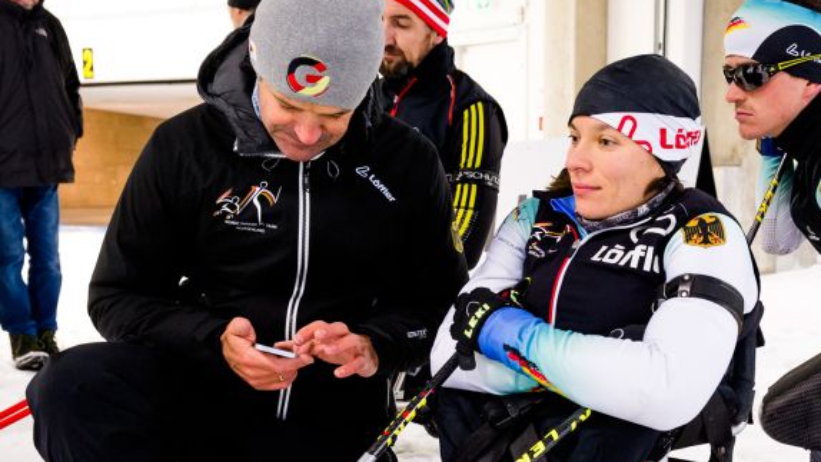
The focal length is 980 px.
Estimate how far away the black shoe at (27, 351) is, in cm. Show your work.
Edge pixels: (11, 354), (49, 355)
True size across the view: about 20.1 cm
Apparent size = sqrt((49 - 11)^2 + (355 - 354)^2) = 38 px
Depth = focal length * true size / apparent size = 980 * 20.1 / 38 = 518.4 cm
